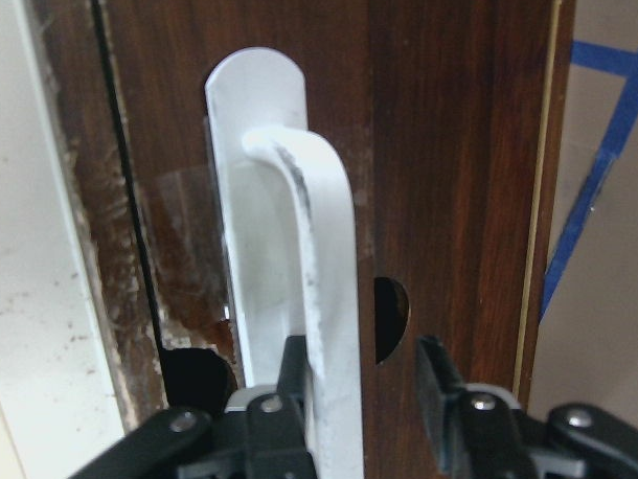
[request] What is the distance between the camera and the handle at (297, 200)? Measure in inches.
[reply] 4.6
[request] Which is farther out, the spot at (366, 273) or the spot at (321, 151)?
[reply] spot at (366, 273)
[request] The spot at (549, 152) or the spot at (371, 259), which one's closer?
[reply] spot at (371, 259)
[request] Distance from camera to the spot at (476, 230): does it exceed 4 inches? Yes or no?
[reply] Yes
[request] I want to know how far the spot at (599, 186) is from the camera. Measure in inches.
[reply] 8.5
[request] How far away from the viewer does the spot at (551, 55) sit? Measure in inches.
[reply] 8.1
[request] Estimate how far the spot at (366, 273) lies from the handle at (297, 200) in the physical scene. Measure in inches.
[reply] 2.7
